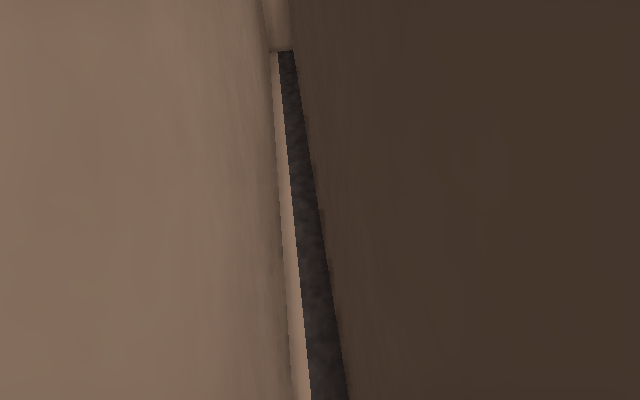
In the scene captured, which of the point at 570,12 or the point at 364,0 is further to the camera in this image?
the point at 364,0

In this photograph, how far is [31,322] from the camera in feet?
0.446

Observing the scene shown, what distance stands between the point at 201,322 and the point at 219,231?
0.428ft

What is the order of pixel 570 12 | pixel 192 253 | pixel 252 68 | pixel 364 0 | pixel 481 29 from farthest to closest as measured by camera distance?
pixel 252 68 → pixel 192 253 → pixel 364 0 → pixel 481 29 → pixel 570 12

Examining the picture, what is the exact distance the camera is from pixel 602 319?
0.264ft

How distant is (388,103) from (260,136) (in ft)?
3.024

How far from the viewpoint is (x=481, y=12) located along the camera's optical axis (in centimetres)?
11.3

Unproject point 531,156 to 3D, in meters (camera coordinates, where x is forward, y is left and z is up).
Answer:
(0.098, -0.051, 0.010)

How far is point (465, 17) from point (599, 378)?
10.1 cm

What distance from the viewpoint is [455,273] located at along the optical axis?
16.0cm

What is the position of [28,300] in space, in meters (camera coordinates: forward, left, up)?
(0.136, 0.097, -0.033)

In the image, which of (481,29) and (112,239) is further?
(112,239)

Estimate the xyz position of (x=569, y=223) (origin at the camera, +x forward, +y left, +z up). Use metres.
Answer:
(0.087, -0.053, -0.005)

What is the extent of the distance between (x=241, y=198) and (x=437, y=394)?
1.556 feet

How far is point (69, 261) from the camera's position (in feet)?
0.530

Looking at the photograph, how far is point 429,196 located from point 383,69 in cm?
9.4

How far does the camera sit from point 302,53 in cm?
128.6

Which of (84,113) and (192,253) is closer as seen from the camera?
(84,113)

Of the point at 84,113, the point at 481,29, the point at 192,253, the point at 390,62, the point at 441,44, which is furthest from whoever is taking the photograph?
the point at 192,253

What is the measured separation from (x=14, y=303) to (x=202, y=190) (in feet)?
0.875

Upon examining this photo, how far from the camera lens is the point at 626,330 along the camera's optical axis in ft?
0.245

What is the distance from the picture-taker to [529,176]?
100 mm

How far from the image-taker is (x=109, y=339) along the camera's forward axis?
0.185 metres
